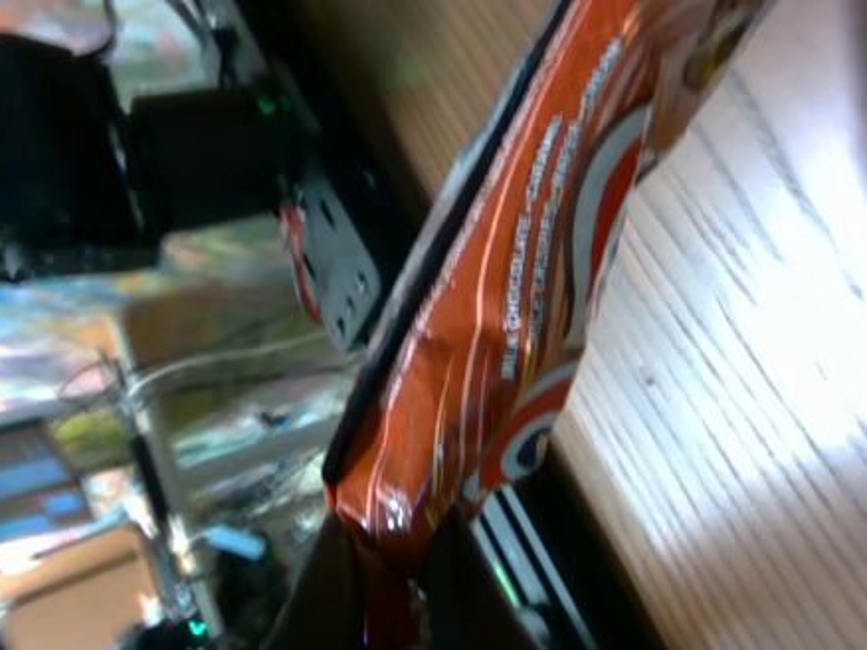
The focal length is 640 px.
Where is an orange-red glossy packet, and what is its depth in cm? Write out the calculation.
Pixel: (480, 337)
Edge pixels: (428, 224), (592, 308)
Size in pixels = √((592 − 428)² + (308 − 224)²) = 184 px
Physical size ≈ 2.4 cm
Distance from the camera = focal length × physical size / size in pixels = 640 × 2.4 / 184 = 8.3 cm
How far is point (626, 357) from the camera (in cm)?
18.0
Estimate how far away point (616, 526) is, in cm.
20.2
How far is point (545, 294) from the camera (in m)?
0.081
